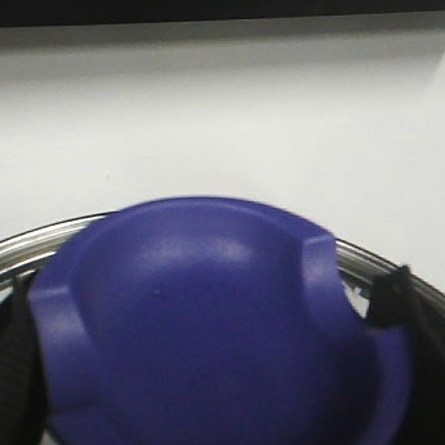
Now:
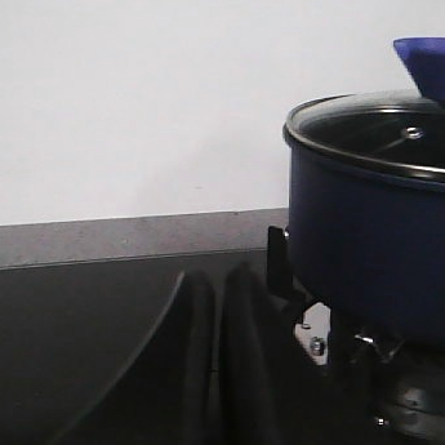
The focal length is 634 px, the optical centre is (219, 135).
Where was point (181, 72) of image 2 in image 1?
hidden
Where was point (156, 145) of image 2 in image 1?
hidden
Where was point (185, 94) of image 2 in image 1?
hidden
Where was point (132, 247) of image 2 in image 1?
out of view
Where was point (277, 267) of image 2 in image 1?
out of view
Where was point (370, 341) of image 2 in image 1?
out of view
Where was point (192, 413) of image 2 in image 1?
on the gripper
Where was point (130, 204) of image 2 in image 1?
out of view
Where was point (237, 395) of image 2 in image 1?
on the gripper
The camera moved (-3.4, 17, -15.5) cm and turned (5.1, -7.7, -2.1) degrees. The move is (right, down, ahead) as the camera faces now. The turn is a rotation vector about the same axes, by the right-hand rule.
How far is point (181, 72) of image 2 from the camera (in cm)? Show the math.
Match in image 1: hidden, so can't triangulate
Estimated depth ≈ 57.3 cm
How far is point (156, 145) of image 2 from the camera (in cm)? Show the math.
Match in image 1: hidden, so can't triangulate
Estimated depth ≈ 59.0 cm
